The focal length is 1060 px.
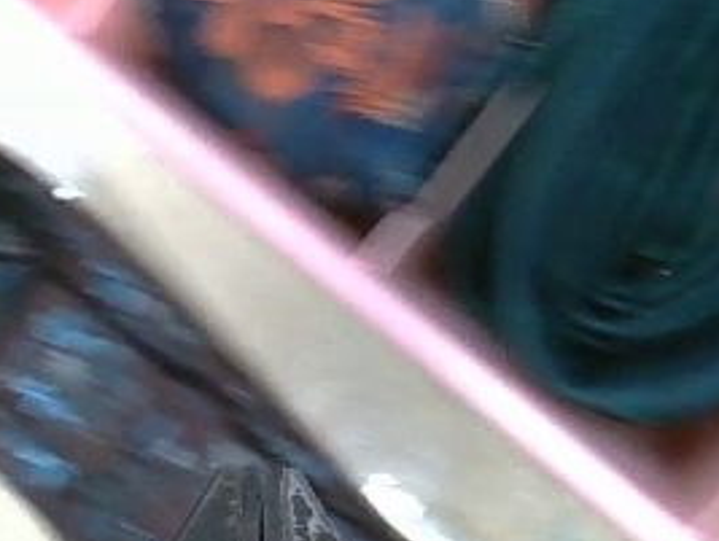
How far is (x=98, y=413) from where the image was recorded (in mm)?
230

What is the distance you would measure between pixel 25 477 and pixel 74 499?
0.045 ft

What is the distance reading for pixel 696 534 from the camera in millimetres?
142

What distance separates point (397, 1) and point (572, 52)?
28 millimetres

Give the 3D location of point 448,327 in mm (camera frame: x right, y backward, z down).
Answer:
(12, -153, 8)

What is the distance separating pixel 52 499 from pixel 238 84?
0.388 ft

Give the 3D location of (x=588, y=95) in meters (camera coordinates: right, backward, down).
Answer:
(0.031, -0.150, -0.024)

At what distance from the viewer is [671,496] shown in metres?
0.150

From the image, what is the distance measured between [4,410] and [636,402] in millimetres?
144

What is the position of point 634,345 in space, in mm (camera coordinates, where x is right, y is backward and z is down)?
(42, -165, 12)

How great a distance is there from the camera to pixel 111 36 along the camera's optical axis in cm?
17.0

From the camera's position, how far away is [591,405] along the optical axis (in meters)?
0.151

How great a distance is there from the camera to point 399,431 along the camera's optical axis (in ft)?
0.764

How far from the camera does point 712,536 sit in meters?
0.145

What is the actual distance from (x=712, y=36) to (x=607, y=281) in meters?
0.041

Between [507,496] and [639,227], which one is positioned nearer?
[639,227]

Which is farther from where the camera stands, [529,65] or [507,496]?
[507,496]

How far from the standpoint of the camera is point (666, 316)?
0.170 metres

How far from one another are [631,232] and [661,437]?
0.116ft

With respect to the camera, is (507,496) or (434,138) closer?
(434,138)

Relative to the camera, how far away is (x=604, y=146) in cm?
16.4

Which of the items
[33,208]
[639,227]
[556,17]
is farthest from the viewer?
[33,208]

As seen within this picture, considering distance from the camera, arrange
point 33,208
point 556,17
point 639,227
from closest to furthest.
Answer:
point 556,17
point 639,227
point 33,208
